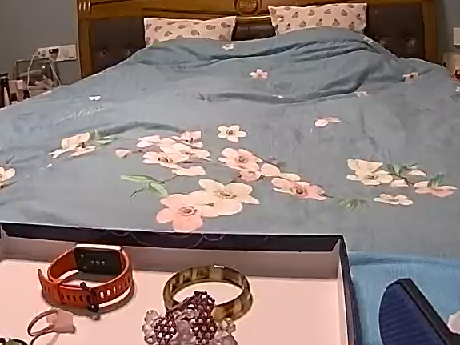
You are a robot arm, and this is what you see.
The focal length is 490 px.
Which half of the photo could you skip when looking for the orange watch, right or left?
Right
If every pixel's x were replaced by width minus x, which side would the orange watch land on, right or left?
Right
